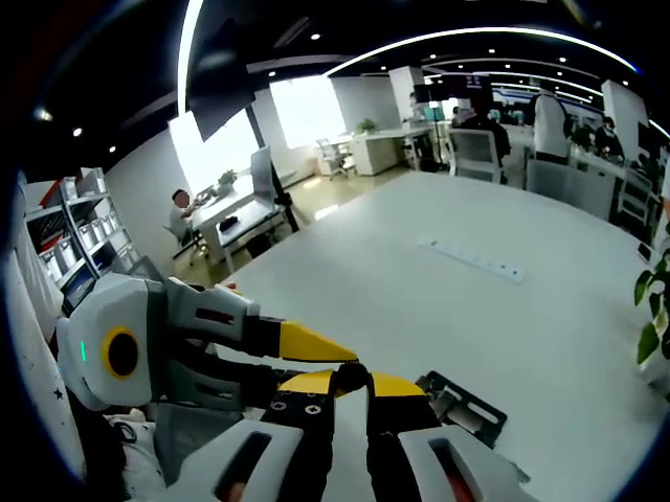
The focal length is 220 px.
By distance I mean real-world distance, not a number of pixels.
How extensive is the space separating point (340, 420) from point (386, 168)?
4.324 m

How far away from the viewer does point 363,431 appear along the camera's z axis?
10.22 inches

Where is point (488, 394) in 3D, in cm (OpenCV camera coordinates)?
(21.5, 19.4, 24.4)

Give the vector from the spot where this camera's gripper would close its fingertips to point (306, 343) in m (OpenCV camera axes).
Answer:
(-0.027, -0.018, -0.005)

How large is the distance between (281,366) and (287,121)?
4.691 meters

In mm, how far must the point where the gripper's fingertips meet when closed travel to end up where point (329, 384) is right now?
42

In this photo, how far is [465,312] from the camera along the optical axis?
37.8 centimetres

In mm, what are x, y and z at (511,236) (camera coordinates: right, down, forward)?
(472, -84, 506)

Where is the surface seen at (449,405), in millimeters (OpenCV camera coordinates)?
(134, 180, 225)

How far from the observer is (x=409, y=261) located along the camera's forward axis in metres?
0.537

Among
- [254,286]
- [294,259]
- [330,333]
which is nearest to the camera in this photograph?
[330,333]

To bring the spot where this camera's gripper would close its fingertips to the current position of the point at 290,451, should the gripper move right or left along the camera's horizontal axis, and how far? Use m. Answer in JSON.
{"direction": "left", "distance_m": 0.019}

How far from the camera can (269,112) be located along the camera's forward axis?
3.435 m

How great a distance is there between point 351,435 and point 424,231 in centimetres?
55.8

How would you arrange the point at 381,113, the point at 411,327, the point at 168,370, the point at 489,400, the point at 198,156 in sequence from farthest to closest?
the point at 381,113, the point at 198,156, the point at 411,327, the point at 489,400, the point at 168,370

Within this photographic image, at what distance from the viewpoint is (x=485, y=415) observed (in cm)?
21.9

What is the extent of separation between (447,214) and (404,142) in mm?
3840

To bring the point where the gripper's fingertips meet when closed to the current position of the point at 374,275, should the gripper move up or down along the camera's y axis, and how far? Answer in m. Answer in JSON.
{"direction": "up", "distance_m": 0.040}

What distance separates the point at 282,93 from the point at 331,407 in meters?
5.035

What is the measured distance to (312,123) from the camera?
13.191ft

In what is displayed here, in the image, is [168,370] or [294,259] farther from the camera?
[294,259]

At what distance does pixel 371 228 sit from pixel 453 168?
1622mm

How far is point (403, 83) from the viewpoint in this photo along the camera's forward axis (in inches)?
153.85

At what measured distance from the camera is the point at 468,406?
9.53 inches

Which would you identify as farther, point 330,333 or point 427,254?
point 427,254

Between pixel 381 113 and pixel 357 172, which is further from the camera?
pixel 381 113

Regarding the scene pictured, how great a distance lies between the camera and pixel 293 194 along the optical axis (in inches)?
158.77
